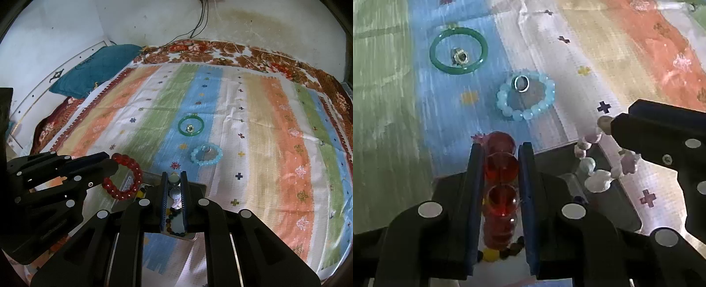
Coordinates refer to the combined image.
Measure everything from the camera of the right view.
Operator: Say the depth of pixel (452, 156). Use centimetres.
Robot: 29.4 centimetres
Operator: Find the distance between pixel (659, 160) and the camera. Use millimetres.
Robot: 127 millimetres
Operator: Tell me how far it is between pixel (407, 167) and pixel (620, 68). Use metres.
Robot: 0.293 metres
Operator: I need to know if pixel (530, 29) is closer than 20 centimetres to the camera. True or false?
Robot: false
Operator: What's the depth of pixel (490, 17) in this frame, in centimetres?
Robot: 39.2 centimetres
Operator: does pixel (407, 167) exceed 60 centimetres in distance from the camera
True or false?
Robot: false
